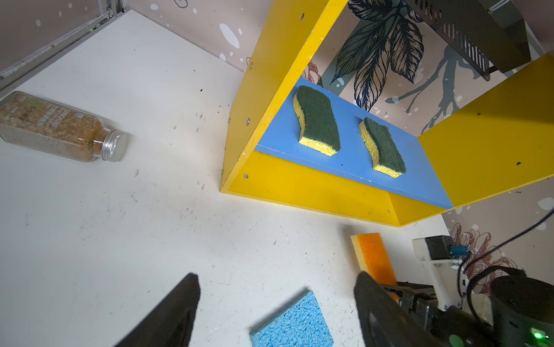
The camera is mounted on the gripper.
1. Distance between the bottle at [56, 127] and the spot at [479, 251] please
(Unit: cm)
Approx. 107.2 cm.
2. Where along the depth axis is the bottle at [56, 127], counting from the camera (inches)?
Approx. 9.3 in.
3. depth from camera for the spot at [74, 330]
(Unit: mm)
Approx. 203 mm.
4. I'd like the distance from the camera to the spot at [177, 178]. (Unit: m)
Approx. 0.327 m.
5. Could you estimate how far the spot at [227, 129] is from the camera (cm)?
Approx. 42.3 cm.
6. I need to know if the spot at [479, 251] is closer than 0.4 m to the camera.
No.
